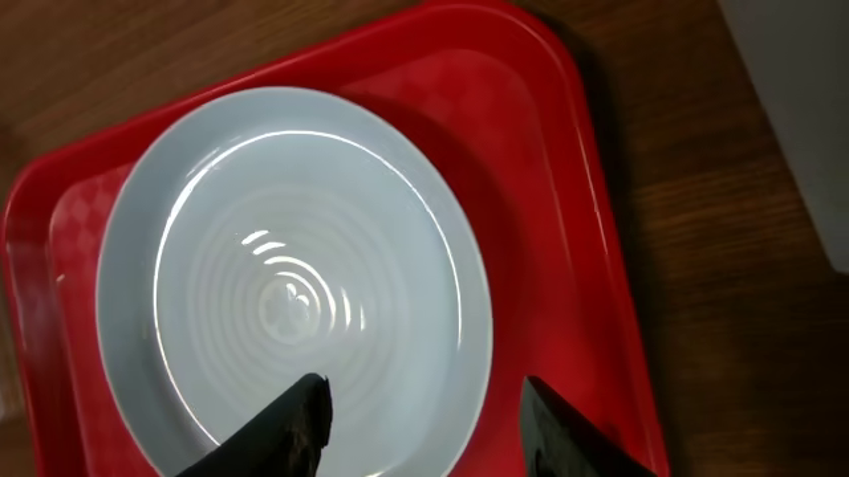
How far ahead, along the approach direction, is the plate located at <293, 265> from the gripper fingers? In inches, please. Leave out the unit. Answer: 3.7
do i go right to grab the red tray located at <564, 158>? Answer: Yes
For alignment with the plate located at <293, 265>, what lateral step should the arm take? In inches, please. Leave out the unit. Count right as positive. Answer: -2.2
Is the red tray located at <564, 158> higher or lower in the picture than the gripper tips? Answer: Higher
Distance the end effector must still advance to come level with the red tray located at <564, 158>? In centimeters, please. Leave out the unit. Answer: 8.1
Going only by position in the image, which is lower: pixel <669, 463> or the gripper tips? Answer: Pixel <669, 463>
